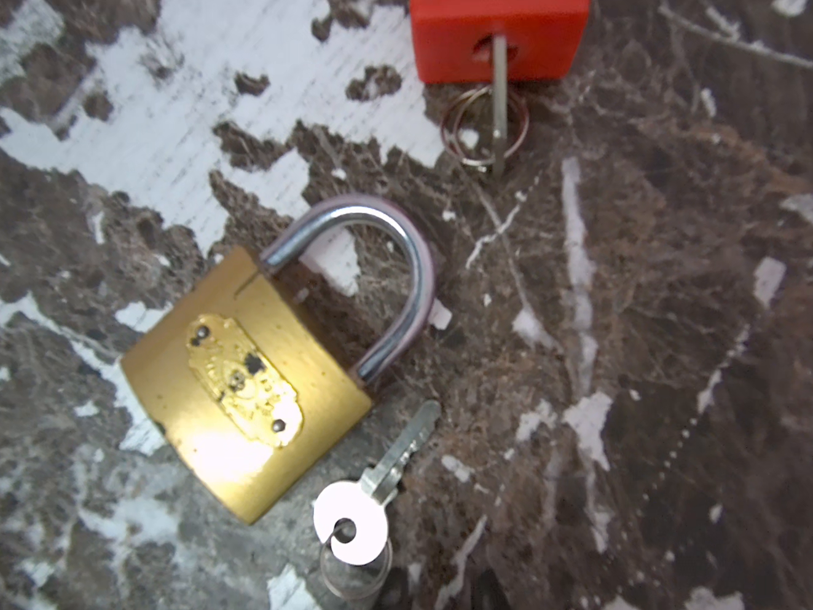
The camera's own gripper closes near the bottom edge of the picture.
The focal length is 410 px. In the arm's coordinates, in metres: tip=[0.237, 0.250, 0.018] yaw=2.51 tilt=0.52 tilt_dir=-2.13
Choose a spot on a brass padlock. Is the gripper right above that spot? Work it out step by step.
Brass padlock: pixel (239, 380)
Where the gripper would land: (434, 570)
Error right in the image ~ -0.042 m
Error up in the image ~ 0.045 m
Image right, in the arm's axes = (cos(yaw), sin(yaw)) = (cos(2.51), sin(2.51)) = (-0.807, 0.590)
Image up, in the arm's axes = (-sin(yaw), cos(yaw)) = (-0.590, -0.807)
Move = error right * image right + error up * image up = -0.042 * (-0.807, 0.590) + 0.045 * (-0.590, -0.807) = (0.007, -0.061) m
New position = tip + move = (0.237, 0.250) + (0.007, -0.061) = (0.244, 0.189) m
Length of the move = sqrt(0.007**2 + (-0.061)**2) = 0.061 m
Lined up (within 0.02 m)? 0.061 >= 0.02, so no
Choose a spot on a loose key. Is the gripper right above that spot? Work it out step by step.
Loose key: pixel (369, 496)
Where the gripper would land: (434, 570)
Error right in the image ~ -0.017 m
Error up in the image ~ 0.018 m
Image right, in the arm's axes = (cos(yaw), sin(yaw)) = (cos(2.51), sin(2.51)) = (-0.807, 0.590)
Image up, in the arm's axes = (-sin(yaw), cos(yaw)) = (-0.590, -0.807)
Move = error right * image right + error up * image up = -0.017 * (-0.807, 0.590) + 0.018 * (-0.590, -0.807) = (0.003, -0.025) m
New position = tip + move = (0.237, 0.250) + (0.003, -0.025) = (0.240, 0.225) m
Length of the move = sqrt(0.003**2 + (-0.025)**2) = 0.025 m
Lined up (within 0.02 m)? 0.025 >= 0.02, so no
